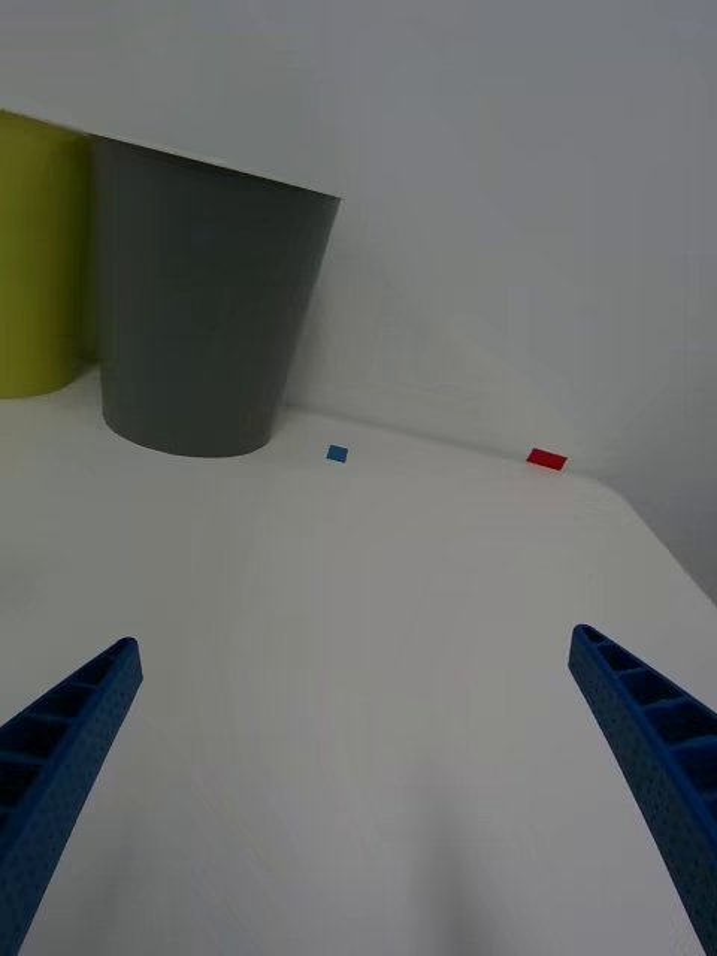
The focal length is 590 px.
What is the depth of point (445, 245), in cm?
60.0
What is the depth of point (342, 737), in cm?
27.5
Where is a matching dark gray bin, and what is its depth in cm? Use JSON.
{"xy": [202, 303], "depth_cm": 43.8}
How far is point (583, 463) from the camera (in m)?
0.711
